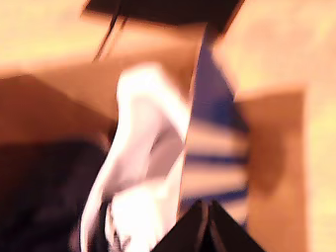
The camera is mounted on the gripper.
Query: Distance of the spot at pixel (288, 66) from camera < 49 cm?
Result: Yes
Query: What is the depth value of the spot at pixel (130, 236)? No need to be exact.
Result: 24 cm
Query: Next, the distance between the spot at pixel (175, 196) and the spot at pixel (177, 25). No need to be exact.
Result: 26 cm
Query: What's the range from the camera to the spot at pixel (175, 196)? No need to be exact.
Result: 23 cm
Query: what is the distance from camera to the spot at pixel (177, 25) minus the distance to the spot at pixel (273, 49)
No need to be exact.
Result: 6 cm
